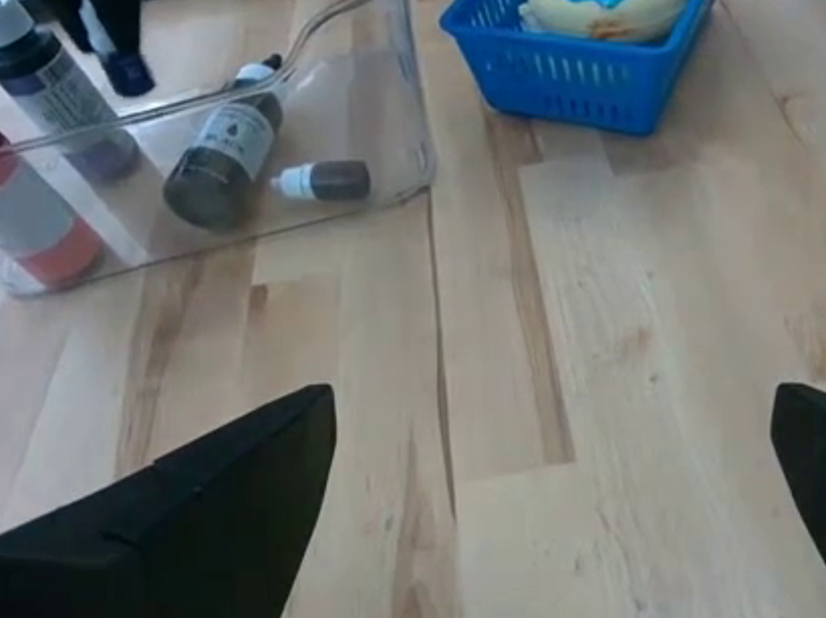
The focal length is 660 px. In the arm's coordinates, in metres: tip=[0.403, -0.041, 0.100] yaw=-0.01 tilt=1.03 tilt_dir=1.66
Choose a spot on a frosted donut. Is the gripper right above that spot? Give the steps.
Frosted donut: pixel (621, 7)
Where the gripper would land: (591, 589)
Error right in the image ≈ 0.035 m
Error up in the image ≈ 0.227 m
Image right, in the arm's axes = (cos(yaw), sin(yaw)) = (cos(-0.01), sin(-0.01)) = (1.000, -0.010)
Image up, in the arm's axes = (-sin(yaw), cos(yaw)) = (0.010, 1.000)
Move = error right * image right + error up * image up = 0.035 * (1.000, -0.010) + 0.227 * (0.010, 1.000) = (0.037, 0.227) m
Goal = tip + move = (0.403, -0.041) + (0.037, 0.227) = (0.440, 0.186) m
Distance to move = sqrt(0.037^2 + 0.227^2) = 0.230 m
Lined up (within 0.02 m)? 0.230 >= 0.02, so no
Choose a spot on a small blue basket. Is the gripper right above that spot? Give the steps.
Small blue basket: pixel (589, 83)
Where the gripper would land: (591, 589)
Error right in the image ≈ 0.018 m
Error up in the image ≈ 0.210 m
Image right, in the arm's axes = (cos(yaw), sin(yaw)) = (cos(-0.01), sin(-0.01)) = (1.000, -0.010)
Image up, in the arm's axes = (-sin(yaw), cos(yaw)) = (0.010, 1.000)
Move = error right * image right + error up * image up = 0.018 * (1.000, -0.010) + 0.210 * (0.010, 1.000) = (0.020, 0.210) m
Goal = tip + move = (0.403, -0.041) + (0.020, 0.210) = (0.423, 0.169) m
Distance to move = sqrt(0.020^2 + 0.210^2) = 0.211 m
Lined up (within 0.02 m)? 0.211 >= 0.02, so no
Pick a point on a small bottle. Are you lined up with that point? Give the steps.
Small bottle: pixel (222, 160)
Where the gripper would land: (591, 589)
Error right in the image ≈ -0.141 m
Error up in the image ≈ 0.165 m
Image right, in the arm's axes = (cos(yaw), sin(yaw)) = (cos(-0.01), sin(-0.01)) = (1.000, -0.010)
Image up, in the arm's axes = (-sin(yaw), cos(yaw)) = (0.010, 1.000)
Move = error right * image right + error up * image up = -0.141 * (1.000, -0.010) + 0.165 * (0.010, 1.000) = (-0.139, 0.166) m
Goal = tip + move = (0.403, -0.041) + (-0.139, 0.166) = (0.264, 0.125) m
Distance to move = sqrt((-0.139)^2 + 0.166^2) = 0.217 m
Lined up (within 0.02 m)? 0.217 >= 0.02, so no
